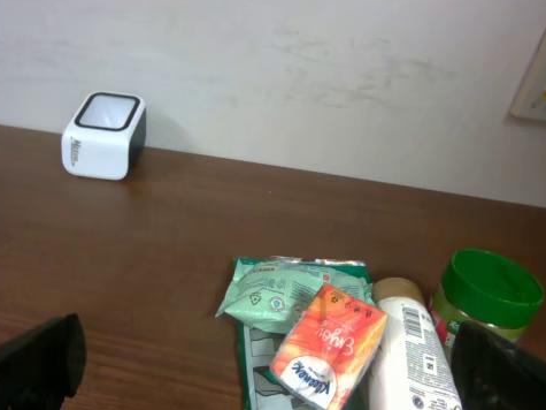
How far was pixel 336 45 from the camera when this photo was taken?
1.753 feet

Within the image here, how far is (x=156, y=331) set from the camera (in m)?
0.302

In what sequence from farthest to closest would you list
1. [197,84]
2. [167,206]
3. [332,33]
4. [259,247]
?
[197,84] > [332,33] > [167,206] > [259,247]

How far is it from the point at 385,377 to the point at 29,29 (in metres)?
0.659

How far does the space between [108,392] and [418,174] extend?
1.780 feet

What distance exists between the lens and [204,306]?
0.333 m

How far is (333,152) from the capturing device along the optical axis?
24.12 inches

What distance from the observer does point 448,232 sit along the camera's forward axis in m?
0.519

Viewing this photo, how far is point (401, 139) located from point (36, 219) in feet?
1.705

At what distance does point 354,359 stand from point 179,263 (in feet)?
0.678

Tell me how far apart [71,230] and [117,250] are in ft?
0.211

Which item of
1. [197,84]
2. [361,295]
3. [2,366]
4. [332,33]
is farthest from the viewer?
[197,84]

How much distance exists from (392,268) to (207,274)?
0.208 m

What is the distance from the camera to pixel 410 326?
0.925 feet

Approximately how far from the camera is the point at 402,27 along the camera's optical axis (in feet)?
1.698

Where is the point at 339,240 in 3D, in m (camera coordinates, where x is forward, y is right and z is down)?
(0.461, 0.081, 0.043)

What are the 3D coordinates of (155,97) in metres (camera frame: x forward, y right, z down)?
(0.587, -0.187, -0.171)

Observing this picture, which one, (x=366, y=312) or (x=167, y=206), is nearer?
(x=366, y=312)

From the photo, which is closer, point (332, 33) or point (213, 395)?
point (213, 395)

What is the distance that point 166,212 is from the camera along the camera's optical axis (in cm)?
45.9

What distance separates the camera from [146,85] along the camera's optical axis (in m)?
0.578

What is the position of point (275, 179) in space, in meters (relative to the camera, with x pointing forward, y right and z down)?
(0.589, 0.003, -0.041)

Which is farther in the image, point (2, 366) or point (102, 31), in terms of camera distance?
point (102, 31)
